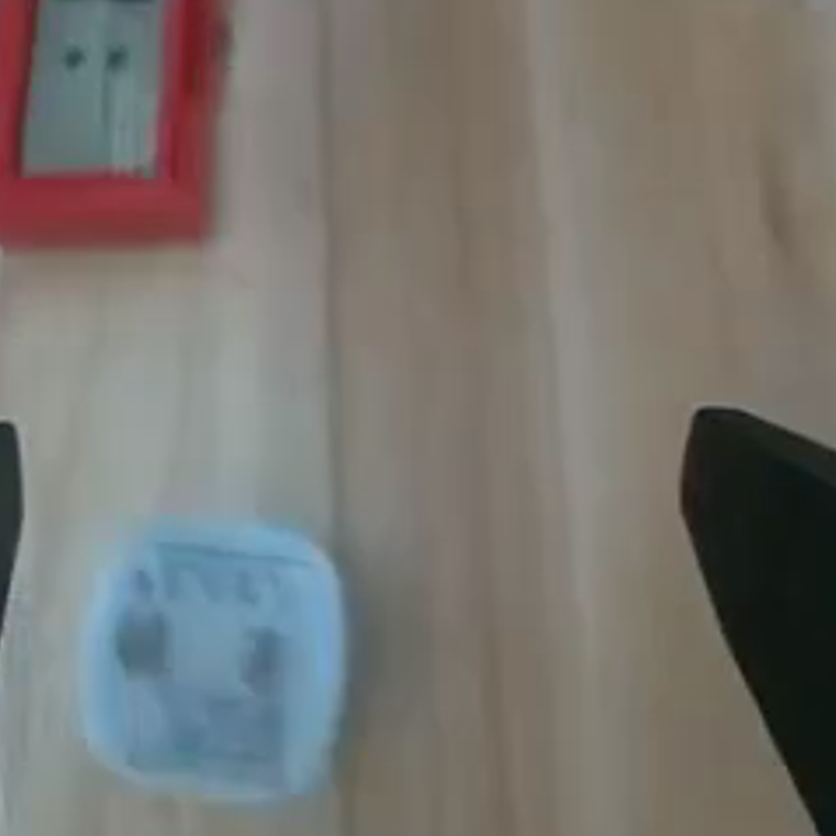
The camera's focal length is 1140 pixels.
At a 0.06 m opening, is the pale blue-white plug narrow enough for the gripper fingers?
Yep.

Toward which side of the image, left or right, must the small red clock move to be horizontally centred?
right

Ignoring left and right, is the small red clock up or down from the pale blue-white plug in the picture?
up

